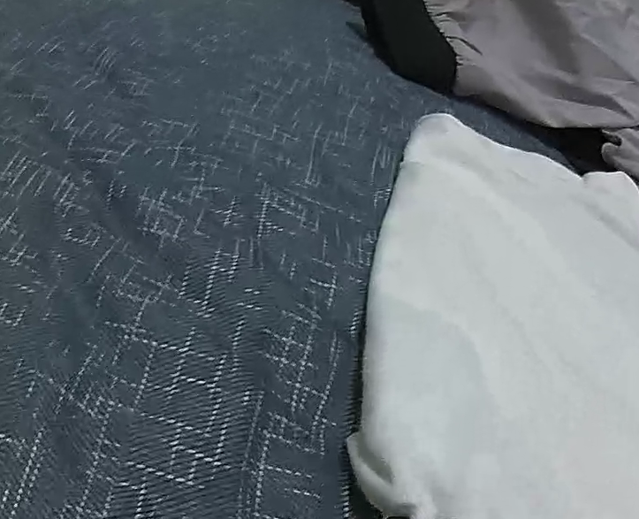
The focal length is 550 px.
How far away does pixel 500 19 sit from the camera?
0.357m

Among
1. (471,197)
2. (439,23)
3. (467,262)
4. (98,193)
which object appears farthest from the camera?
(439,23)

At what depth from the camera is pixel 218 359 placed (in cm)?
13.9

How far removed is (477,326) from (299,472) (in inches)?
3.05

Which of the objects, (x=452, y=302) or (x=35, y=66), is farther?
(x=35, y=66)

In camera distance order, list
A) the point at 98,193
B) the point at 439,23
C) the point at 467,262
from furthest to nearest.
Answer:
the point at 439,23 > the point at 467,262 > the point at 98,193

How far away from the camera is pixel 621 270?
25.3 centimetres

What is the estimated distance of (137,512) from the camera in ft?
0.340

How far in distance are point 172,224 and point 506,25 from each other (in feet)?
1.004

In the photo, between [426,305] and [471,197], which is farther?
[471,197]

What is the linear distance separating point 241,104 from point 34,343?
0.146 meters

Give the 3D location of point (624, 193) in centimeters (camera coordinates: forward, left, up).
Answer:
(31.1, -19.2, 5.2)

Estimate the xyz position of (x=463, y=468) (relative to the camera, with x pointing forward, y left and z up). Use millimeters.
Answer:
(126, -36, -52)

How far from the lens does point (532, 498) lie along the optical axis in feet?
0.421

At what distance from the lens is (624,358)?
0.196 meters

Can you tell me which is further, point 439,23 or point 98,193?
point 439,23

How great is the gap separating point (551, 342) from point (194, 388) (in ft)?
0.414

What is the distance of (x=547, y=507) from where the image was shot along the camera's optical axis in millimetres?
128

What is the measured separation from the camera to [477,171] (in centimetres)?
24.7

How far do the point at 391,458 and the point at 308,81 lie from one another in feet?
0.682

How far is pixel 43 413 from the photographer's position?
11.1 cm

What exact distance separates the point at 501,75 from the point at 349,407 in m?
0.279

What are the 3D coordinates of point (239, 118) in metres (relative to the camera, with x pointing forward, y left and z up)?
(0.225, 0.035, 0.060)
